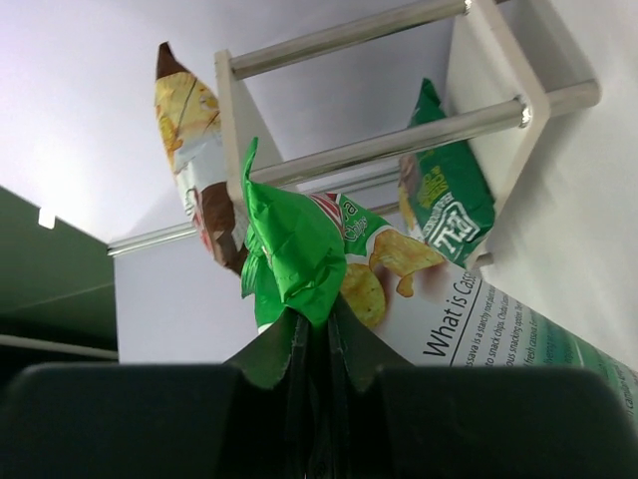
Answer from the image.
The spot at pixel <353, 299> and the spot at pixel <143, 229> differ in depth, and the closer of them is the spot at pixel <353, 299>.
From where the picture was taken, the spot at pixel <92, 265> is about 161.5cm away.
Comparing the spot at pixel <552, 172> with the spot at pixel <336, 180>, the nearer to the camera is the spot at pixel <552, 172>.
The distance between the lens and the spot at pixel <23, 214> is 124.6cm.
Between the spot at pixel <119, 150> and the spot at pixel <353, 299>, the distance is 75.1cm.
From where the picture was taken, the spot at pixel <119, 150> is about 75.1cm away.
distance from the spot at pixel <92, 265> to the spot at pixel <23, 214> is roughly 41.5cm
